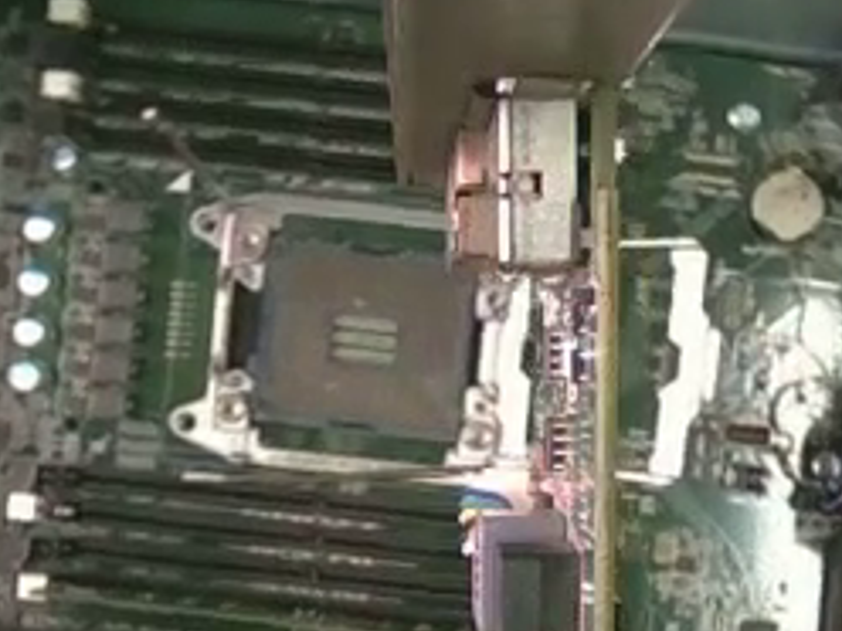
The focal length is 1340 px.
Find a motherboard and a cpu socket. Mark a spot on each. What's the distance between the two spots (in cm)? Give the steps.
Motherboard: pixel (164, 446), depth: about 37.7 cm
Cpu socket: pixel (368, 357), depth: about 37.5 cm
Gap in the image plane: about 6.3 cm
Depth gap = 37.7 - 37.5 = 0.2 cm
Total distance = sqrt(gap in the image plane^2 + depth gap^2) = sqrt(6.3^2 + 0.2^2) = 6.3 cm
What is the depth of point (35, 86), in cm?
37.0
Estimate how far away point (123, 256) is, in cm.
36.9
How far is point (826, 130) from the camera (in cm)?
37.5
